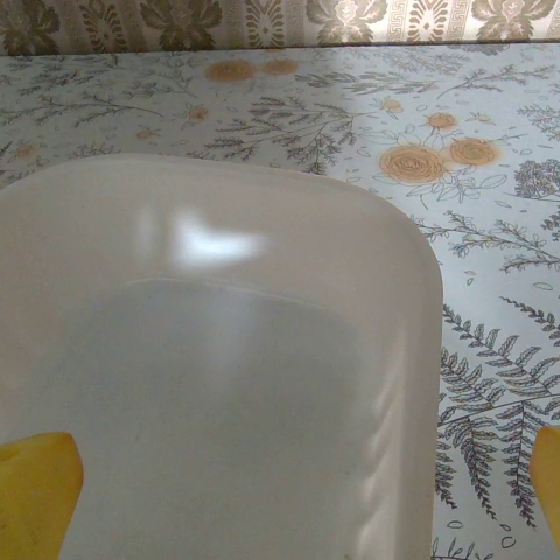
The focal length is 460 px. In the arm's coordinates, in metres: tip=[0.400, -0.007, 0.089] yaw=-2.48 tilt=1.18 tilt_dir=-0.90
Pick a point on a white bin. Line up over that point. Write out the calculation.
White bin: at (216, 350)
Going straight down, the gripper lands at: (311, 539)
Offset right in the image ≈ -0.038 m
Offset up in the image ≈ 0.072 m
Image right, in the arm's axes = (cos(yaw), sin(yaw)) = (cos(-2.48), sin(-2.48)) = (-0.789, -0.614)
Image up, in the arm's axes = (-sin(yaw), cos(yaw)) = (0.614, -0.789)
Move = offset right · image right + offset up · image up = -0.038 · (-0.789, -0.614) + 0.072 · (0.614, -0.789) = (0.074, -0.033) m
Target = tip + move = (0.400, -0.007) + (0.074, -0.033) = (0.474, -0.040) m
Distance to move = √(0.074² + (-0.033)²) = 0.081 m
Lined up before moving (within 0.02 m)? 0.081 ≥ 0.02, so no
